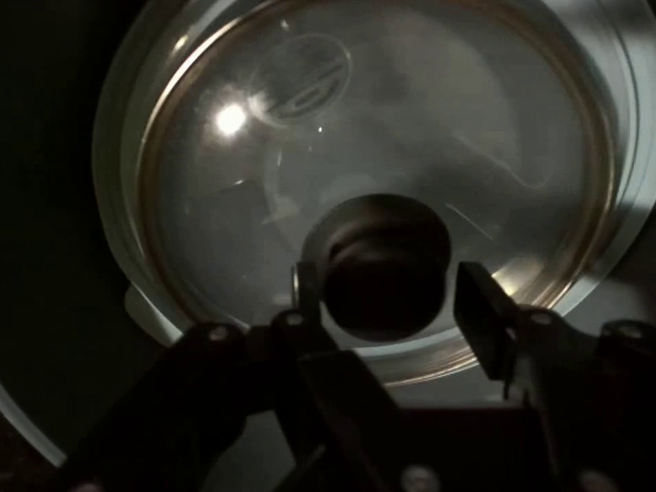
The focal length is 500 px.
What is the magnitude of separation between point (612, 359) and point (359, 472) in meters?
0.08

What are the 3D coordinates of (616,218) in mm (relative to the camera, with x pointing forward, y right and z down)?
(210, 116, -11)

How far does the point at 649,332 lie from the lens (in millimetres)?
121

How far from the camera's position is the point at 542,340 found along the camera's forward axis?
4.65 inches

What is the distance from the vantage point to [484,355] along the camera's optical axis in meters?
0.15

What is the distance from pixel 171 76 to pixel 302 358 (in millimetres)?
133

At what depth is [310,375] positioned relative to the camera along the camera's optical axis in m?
0.10

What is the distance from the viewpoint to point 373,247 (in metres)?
0.16

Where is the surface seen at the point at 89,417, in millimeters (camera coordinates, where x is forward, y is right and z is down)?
(192, -94, 68)

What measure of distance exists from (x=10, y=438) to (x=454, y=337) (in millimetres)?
288

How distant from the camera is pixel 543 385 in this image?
0.10 metres

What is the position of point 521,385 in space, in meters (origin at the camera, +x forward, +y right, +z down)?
(0.117, 0.044, 0.032)

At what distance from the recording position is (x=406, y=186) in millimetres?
206

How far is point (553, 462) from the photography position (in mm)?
77

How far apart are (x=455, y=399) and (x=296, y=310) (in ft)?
0.42

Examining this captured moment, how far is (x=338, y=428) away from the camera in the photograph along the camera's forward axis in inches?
3.26
